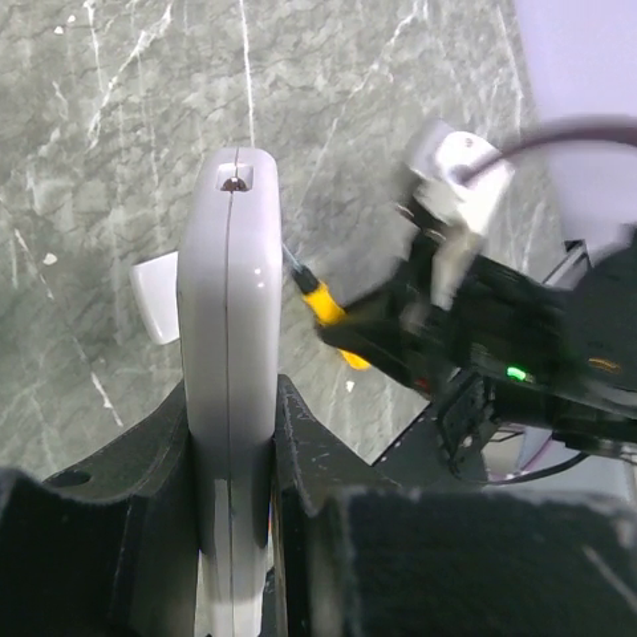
Quick one: fingertip distance to the screwdriver seen at (325,308)? [m] Format: JSON
Answer:
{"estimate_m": 0.224}
